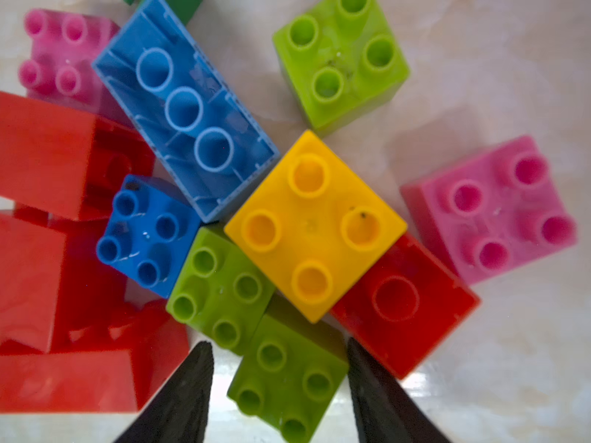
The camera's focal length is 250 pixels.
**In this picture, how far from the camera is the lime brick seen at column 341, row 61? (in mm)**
76 millimeters.

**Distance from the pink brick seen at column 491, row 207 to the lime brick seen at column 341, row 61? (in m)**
0.060 meters.

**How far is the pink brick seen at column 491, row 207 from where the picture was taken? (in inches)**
3.0 inches.

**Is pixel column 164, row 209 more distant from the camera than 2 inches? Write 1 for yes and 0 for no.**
1

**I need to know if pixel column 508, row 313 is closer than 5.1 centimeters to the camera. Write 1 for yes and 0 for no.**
0

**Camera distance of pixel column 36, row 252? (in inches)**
3.1 inches.

